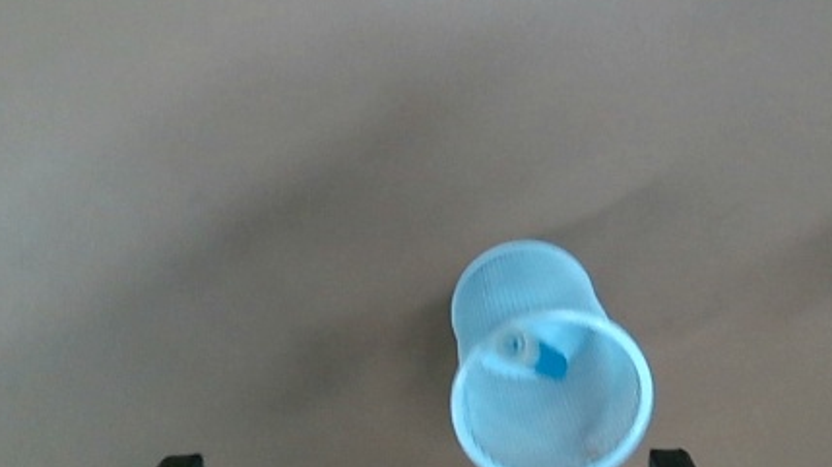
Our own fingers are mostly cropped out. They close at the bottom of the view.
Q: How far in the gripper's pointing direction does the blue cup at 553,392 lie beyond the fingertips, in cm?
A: The blue cup at 553,392: 24 cm.
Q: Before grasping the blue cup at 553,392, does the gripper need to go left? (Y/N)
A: N
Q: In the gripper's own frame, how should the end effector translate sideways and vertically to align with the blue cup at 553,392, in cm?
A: It's 6 cm to the right and 8 cm down.
